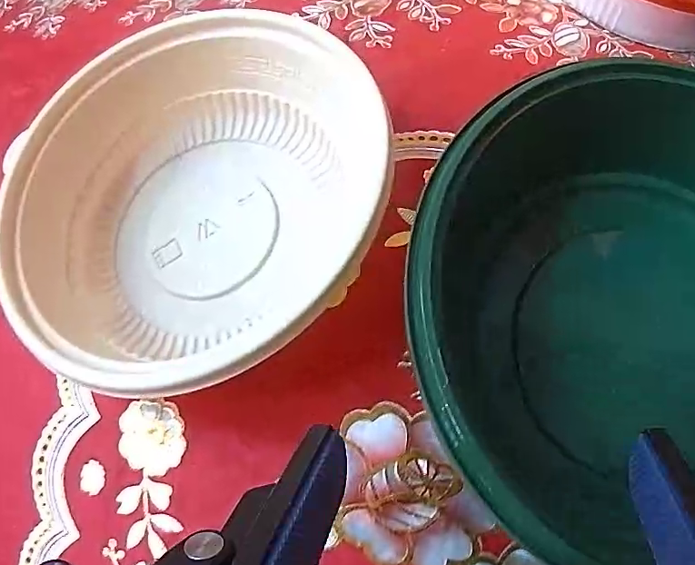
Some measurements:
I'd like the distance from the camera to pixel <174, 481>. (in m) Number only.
0.181
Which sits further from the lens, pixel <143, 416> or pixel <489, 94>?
pixel <489, 94>
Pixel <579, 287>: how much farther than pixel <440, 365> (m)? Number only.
0.068
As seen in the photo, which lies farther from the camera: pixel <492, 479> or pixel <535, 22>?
pixel <535, 22>
